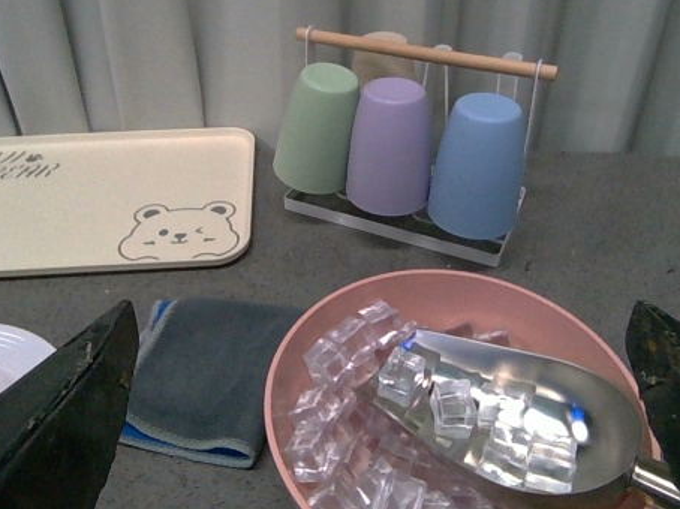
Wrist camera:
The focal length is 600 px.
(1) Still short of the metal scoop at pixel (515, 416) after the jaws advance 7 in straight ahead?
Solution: No
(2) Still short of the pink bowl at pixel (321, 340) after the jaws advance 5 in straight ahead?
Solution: Yes
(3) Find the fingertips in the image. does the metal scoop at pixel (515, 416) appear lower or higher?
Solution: In the image, the metal scoop at pixel (515, 416) appears lower than the fingertips.
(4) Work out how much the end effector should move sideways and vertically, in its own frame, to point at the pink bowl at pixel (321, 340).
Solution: In the gripper frame, pointing the fingers straight at the pink bowl at pixel (321, 340) calls for a shift of 0.3 in left and 7.9 in down.
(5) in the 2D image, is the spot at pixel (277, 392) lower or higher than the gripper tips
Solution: The spot at pixel (277, 392) is lower in the 2D image.
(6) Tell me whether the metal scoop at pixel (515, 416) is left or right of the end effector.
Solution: Right, I think.
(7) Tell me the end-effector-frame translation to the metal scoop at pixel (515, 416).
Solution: Move the gripper 3.7 in right, 7.6 in down and 5.3 in forward.
